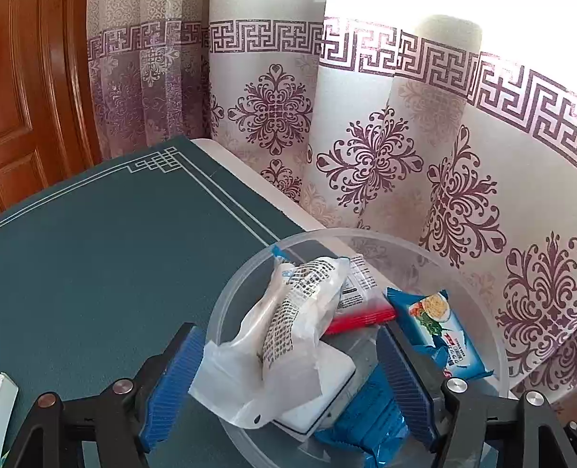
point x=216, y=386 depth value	13.3 cm.
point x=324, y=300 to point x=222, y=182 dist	24.6 cm.
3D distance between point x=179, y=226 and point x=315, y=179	15.2 cm.
